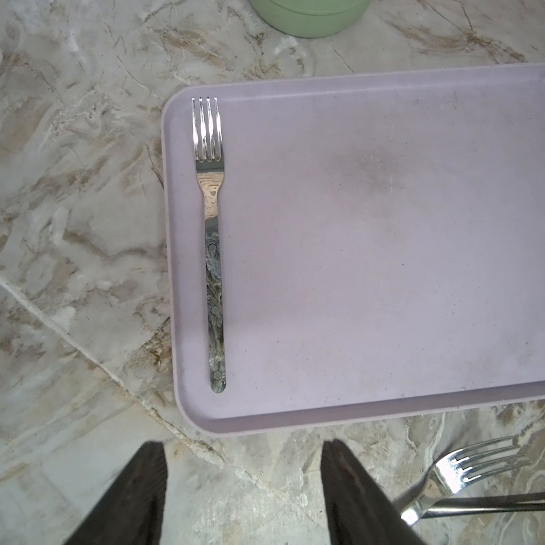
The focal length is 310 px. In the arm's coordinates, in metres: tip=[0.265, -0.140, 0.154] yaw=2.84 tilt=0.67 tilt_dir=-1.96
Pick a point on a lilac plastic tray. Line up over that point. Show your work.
Lilac plastic tray: at (432, 280)
Spot straight below the gripper: (236, 388)
Gap right in the picture: about 0.162 m
Gap up in the picture: about 0.078 m
Picture right, in the arm's axes = (cos(yaw), sin(yaw)) = (cos(2.84), sin(2.84)) = (-0.955, 0.297)
Picture up, in the arm's axes = (-sin(yaw), cos(yaw)) = (-0.297, -0.955)
Move = gap right * picture right + gap up * picture up = 0.162 * (-0.955, 0.297) + 0.078 * (-0.297, -0.955) = (-0.178, -0.026) m
Target = tip + move = (0.265, -0.140) + (-0.178, -0.026) = (0.087, -0.166) m
Length of the move = sqrt((-0.178)^2 + (-0.026)^2) = 0.180 m
Already lined up (within 0.02 m)? 0.180 >= 0.02, so no
